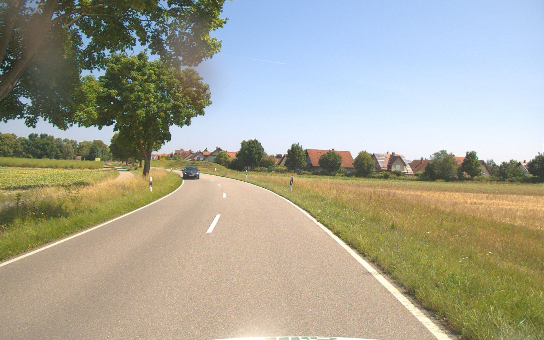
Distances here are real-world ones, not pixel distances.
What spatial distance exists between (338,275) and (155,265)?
2.82m

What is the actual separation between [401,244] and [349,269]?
181cm

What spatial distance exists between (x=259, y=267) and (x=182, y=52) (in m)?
9.44

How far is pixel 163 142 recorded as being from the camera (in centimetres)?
3926

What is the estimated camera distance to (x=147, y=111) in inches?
1390

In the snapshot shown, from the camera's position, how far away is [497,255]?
306 inches

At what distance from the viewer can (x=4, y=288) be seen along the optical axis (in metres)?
5.80

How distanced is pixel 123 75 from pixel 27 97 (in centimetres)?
2295

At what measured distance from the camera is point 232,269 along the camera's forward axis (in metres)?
6.81

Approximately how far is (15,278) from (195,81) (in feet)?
117

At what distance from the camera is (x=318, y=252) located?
8.26m

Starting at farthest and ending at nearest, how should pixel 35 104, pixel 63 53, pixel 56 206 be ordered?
pixel 35 104, pixel 56 206, pixel 63 53

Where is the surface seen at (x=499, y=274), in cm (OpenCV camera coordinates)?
(305, 139, 625)

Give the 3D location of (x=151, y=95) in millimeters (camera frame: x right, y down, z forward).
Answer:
(-9708, -5292, 35498)

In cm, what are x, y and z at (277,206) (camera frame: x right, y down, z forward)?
(3, 144, 1782)

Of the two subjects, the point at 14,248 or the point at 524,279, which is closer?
the point at 524,279

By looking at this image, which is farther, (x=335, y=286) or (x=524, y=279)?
(x=524, y=279)

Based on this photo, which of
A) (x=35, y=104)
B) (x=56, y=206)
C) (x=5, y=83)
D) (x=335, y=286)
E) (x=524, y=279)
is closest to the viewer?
(x=335, y=286)

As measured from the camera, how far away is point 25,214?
477 inches

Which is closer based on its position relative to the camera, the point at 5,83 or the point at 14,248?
the point at 14,248

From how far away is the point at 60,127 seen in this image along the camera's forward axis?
15.3 metres

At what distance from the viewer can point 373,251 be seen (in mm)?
7816

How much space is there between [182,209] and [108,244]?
7.36 metres
